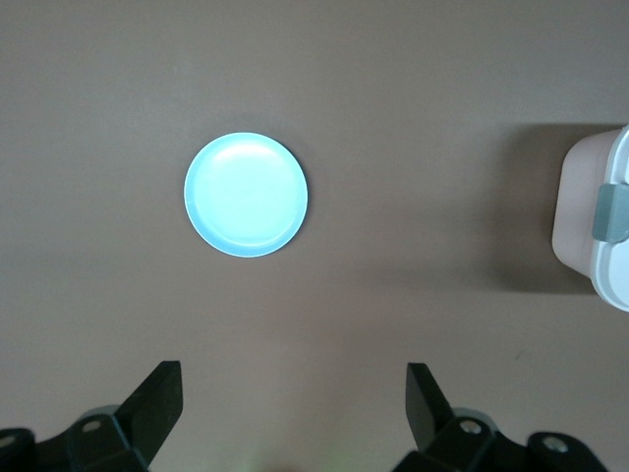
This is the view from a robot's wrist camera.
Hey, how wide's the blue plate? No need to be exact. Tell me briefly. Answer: About 185 mm, judging by the image.
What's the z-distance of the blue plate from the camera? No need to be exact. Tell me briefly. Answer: Roughly 579 mm from the viewpoint.
